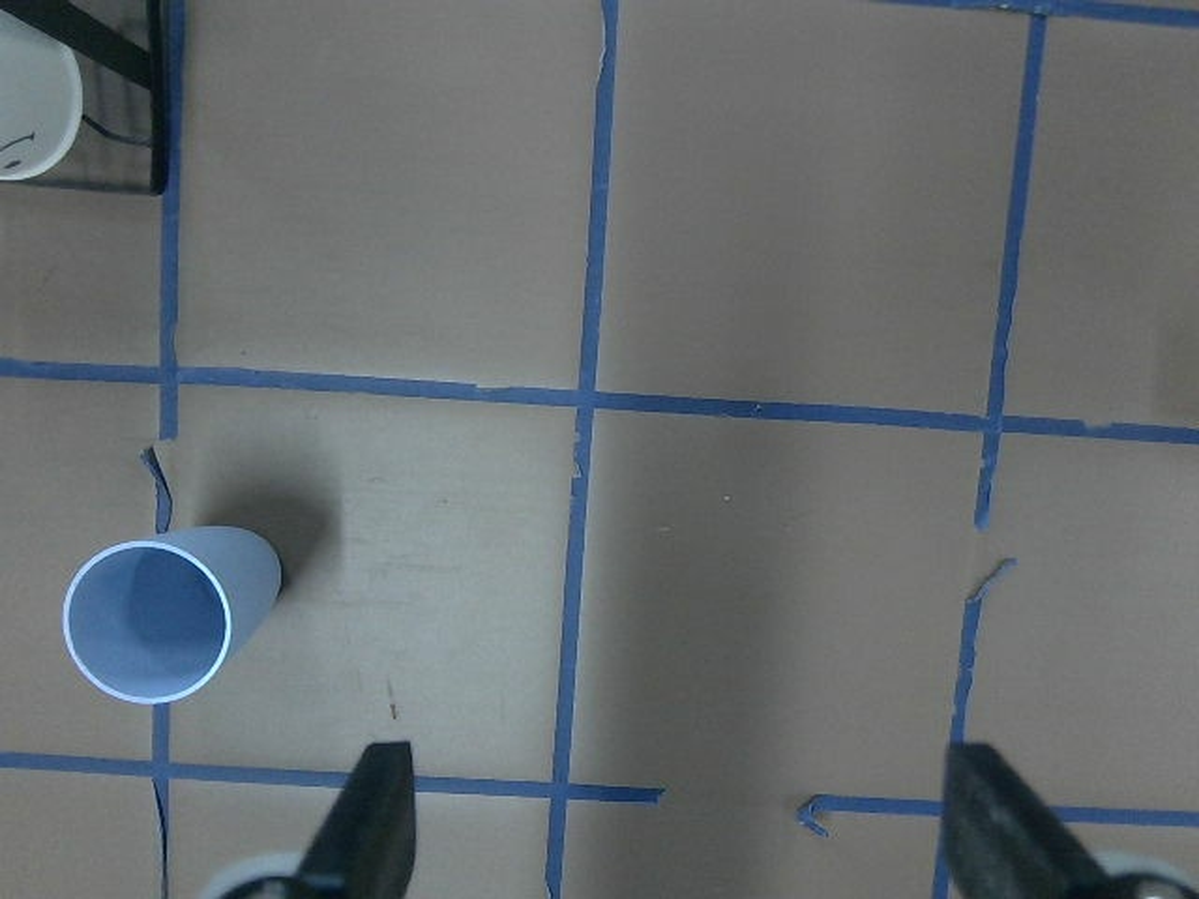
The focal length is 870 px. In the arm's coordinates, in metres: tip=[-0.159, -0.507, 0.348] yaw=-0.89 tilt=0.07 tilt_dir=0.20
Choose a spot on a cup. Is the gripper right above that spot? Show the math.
Cup: pixel (145, 618)
Where the gripper would land: (611, 521)
Gap right in the image: about -0.250 m
Gap up in the image: about -0.041 m
Image right, in the arm's axes = (cos(yaw), sin(yaw)) = (cos(-0.89), sin(-0.89)) = (0.629, -0.777)
Image up, in the arm's axes = (-sin(yaw), cos(yaw)) = (0.777, 0.629)
Move = gap right * image right + gap up * image up = -0.250 * (0.629, -0.777) + (-0.041) * (0.777, 0.629) = (-0.189, 0.168) m
Target = tip + move = (-0.159, -0.507) + (-0.189, 0.168) = (-0.348, -0.339) m
Length of the move = sqrt((-0.189)^2 + 0.168^2) = 0.253 m
Lined up (within 0.02 m)? 0.253 >= 0.02, so no
